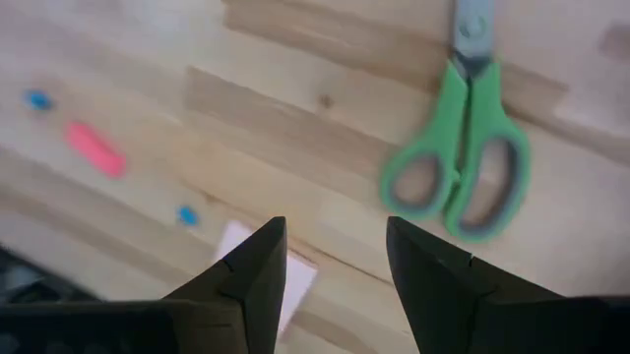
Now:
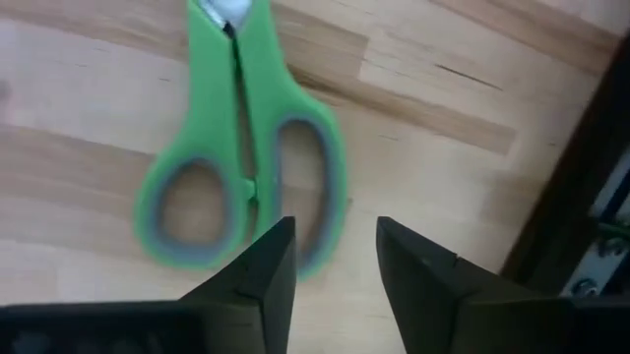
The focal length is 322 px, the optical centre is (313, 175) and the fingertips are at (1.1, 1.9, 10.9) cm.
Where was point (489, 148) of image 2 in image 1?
out of view
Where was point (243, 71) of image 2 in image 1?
[471, 105]
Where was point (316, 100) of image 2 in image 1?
[515, 128]
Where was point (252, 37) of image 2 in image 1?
[482, 84]
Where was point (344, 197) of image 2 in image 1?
[520, 194]
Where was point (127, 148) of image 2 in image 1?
[387, 141]
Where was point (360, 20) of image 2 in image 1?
[566, 74]
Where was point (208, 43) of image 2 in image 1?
[452, 86]
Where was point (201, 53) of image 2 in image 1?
[447, 93]
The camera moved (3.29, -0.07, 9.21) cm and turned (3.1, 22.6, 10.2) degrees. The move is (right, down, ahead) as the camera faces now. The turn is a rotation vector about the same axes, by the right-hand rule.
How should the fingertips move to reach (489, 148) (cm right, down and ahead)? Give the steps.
In image 1: out of view, so can't triangulate
Depth by eye ≈ 15.1 cm
Right of the camera = (x - centre x) · depth / focal length = (489 - 313) · 15.1 / 322 = 8.3 cm
Down from the camera = (y - centre y) · depth / focal length = (148 - 175) · 15.1 / 322 = -1.3 cm
Offset = (right, down, depth) - fingertips = (8.3, -1.3, 15.1) - (1.1, 1.9, 10.9) = (7.2, -3.2, 4.2) cm
Would closing now pinch that exact spot? no
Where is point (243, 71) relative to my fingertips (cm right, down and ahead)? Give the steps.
In image 1: (471, 105)
Lens distortion: small
With the camera's turn undone = (471, 105) rotated by (-3.1, -22.6, -10.2) degrees = (321, 115)
Shift in x = 321 - 243 = 78 px
Pixels from centre = 321 - 313 = 8 px
Depth = (focal length · move right - pixels from centre · move ahead) / shift = (322 · 3.29 - 8 · 9.21) / 78 = (1059.38 - 73.68) / 78 = 985.7 / 78 = 12.6 cm
Right of the camera = (x - centre x) · depth / focal length = (243 - 313) · 12.6 / 322 = -2.7 cm
Down from the camera = (y - centre y) · depth / focal length = (71 - 175) · 12.6 / 322 = -4.1 cm
Offset = (right, down, depth) - fingertips = (-2.7, -4.1, 12.6) - (1.1, 1.9, 10.9) = (-3.8, -6.0, 1.7) cm
Would closing now pinch that exact spot? no
